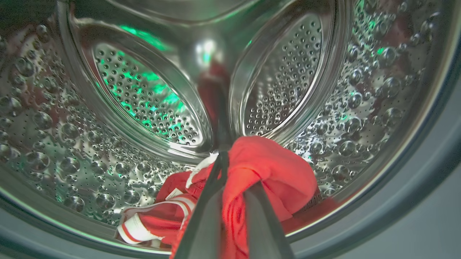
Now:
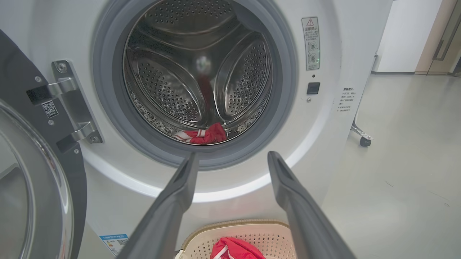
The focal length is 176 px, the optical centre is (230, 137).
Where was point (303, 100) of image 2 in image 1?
out of view
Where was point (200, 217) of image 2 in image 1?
out of view
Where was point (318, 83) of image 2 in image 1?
out of view
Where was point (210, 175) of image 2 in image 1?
out of view
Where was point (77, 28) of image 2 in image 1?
out of view
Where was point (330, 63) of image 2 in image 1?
out of view
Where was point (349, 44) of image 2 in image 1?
out of view
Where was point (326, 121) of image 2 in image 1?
out of view
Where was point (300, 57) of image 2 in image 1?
out of view
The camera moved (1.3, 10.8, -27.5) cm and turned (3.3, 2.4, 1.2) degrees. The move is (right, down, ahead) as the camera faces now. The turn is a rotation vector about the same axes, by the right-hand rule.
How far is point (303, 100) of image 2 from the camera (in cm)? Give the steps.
Same point in image 1: out of view, so can't triangulate
Estimated depth ≈ 32.5 cm
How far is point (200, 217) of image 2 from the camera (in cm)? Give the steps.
Same point in image 1: out of view, so can't triangulate
Estimated depth ≈ 43.6 cm
